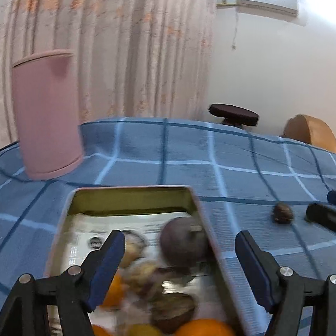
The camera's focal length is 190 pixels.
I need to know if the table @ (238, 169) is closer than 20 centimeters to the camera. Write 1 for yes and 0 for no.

0

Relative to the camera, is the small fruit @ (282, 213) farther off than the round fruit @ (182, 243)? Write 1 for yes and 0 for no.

1

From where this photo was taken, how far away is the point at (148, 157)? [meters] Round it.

About 0.38 meters.

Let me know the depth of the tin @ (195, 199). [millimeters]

About 208 millimeters.

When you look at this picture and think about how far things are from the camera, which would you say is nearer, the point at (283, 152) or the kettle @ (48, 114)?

The kettle @ (48, 114) is in front.

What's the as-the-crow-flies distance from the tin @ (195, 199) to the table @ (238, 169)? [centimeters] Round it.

My estimate is 20 centimeters.

